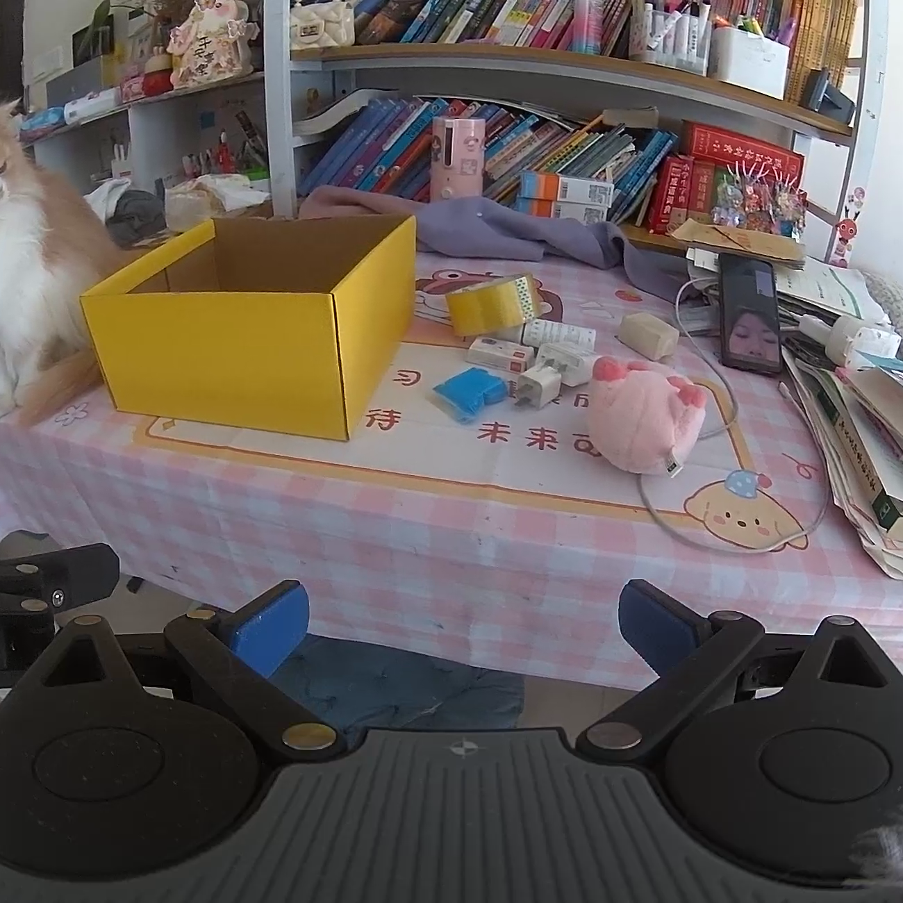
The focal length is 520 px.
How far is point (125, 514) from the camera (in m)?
0.406
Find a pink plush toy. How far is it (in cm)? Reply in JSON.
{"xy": [645, 415], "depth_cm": 32.5}
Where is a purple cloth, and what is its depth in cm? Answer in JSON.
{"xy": [499, 230], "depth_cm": 70.2}
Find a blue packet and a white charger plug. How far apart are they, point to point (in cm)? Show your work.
Blue packet: pixel (469, 391), depth ≈ 41.1 cm
White charger plug: pixel (541, 384), depth ≈ 41.0 cm
Difference in the image plane ≈ 5.8 cm
Depth difference = 41.1 - 41.0 = 0.1 cm
Total distance = sqrt(difference in the image plane^2 + depth difference^2) = sqrt(5.8^2 + 0.1^2) = 5.8 cm
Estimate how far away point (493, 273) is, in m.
0.672
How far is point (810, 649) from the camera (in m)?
0.069
